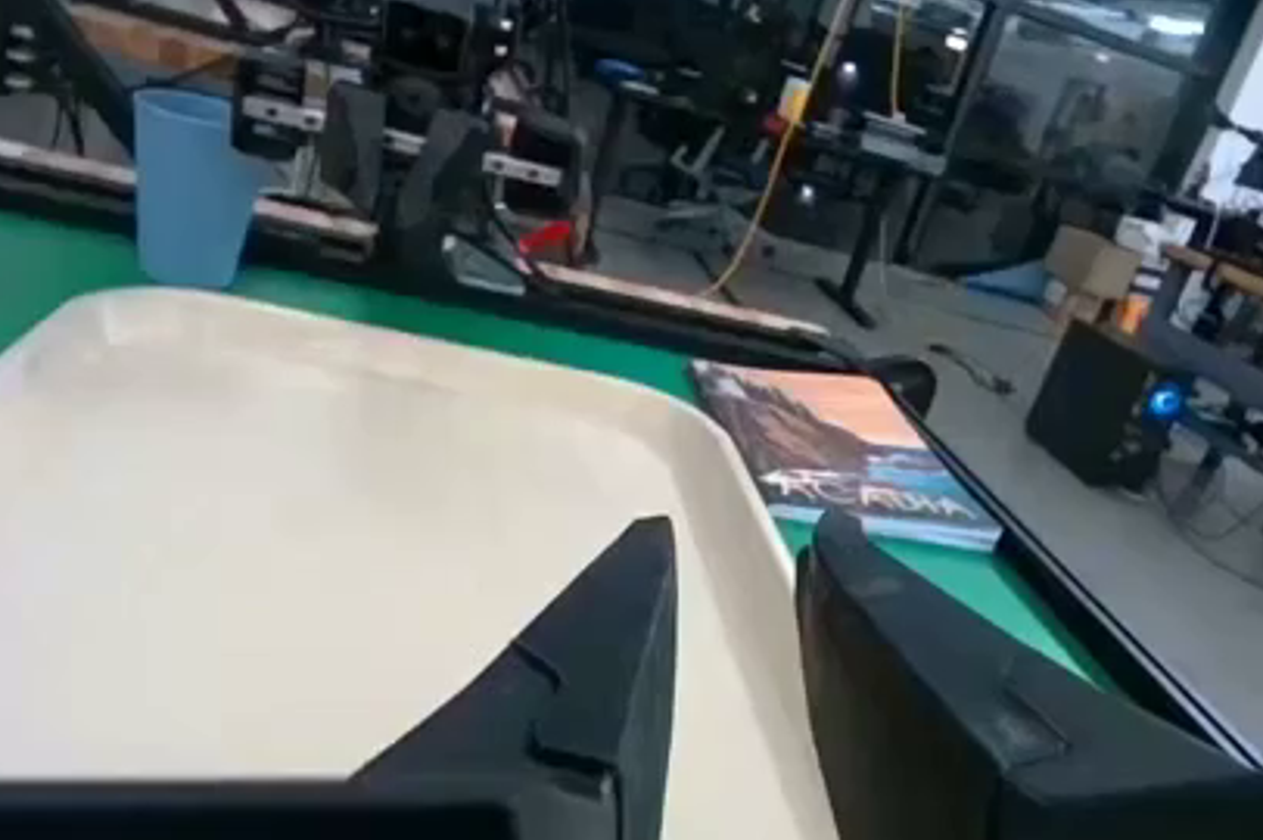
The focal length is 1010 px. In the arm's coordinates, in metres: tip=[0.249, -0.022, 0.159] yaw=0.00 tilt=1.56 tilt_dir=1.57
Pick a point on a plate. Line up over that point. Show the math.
Plate: at (732, 564)
Where the gripper would land: below the picture
Gap right in the picture: about 0.069 m
Gap up in the picture: about 0.311 m
Picture right, in the arm's axes = (cos(yaw), sin(yaw)) = (cos(0.00), sin(0.00)) = (1.000, 0.000)
Picture up, in the arm's axes = (-sin(yaw), cos(yaw)) = (0.000, 1.000)
Move = gap right * picture right + gap up * picture up = 0.069 * (1.000, 0.000) + 0.311 * (0.000, 1.000) = (0.069, 0.311) m
Goal = tip + move = (0.249, -0.022) + (0.069, 0.311) = (0.318, 0.289) m
Distance to move = sqrt(0.069^2 + 0.311^2) = 0.319 m
Lined up to begin with (within 0.02 m)? 0.319 >= 0.02, so no
